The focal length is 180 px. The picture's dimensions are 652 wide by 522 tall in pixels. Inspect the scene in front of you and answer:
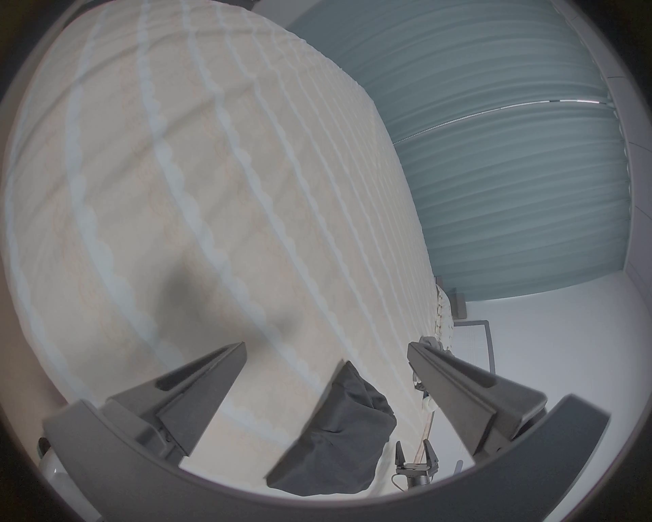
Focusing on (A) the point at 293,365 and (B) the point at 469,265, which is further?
(B) the point at 469,265

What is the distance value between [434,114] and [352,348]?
1.595 meters

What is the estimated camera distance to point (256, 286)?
6.26 inches

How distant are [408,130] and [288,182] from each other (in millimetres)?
1444

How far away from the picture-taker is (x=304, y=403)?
0.173 m

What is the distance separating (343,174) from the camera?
0.332 m

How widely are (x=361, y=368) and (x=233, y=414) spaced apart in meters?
0.226

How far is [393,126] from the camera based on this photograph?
1128 millimetres

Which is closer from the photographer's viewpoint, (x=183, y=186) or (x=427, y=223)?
(x=183, y=186)

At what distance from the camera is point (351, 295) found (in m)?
0.283

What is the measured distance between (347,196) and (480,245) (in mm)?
1619

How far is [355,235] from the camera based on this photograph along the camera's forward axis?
0.325 meters

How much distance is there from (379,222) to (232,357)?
44.2 centimetres

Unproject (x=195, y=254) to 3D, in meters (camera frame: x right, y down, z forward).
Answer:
(-0.103, -0.006, 0.120)

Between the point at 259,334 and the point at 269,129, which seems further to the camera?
the point at 269,129

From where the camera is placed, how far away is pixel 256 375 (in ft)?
0.457

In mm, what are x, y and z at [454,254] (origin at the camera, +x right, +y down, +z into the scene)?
(1198, -69, 1419)

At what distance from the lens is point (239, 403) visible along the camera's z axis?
4.71 inches

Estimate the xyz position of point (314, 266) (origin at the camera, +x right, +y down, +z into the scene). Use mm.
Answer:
(-14, 7, 226)

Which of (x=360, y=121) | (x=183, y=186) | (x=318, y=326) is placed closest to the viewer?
(x=183, y=186)

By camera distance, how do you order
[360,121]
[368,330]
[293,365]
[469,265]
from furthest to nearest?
[469,265] > [360,121] > [368,330] > [293,365]

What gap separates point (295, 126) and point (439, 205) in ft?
4.835

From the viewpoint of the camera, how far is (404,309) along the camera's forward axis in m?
0.517
